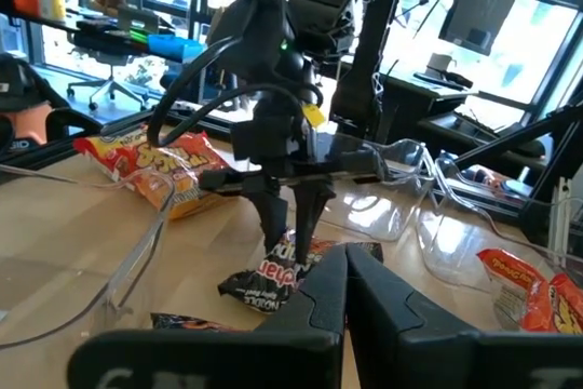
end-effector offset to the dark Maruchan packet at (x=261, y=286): Left by 5 cm, down by 12 cm, forward by 16 cm
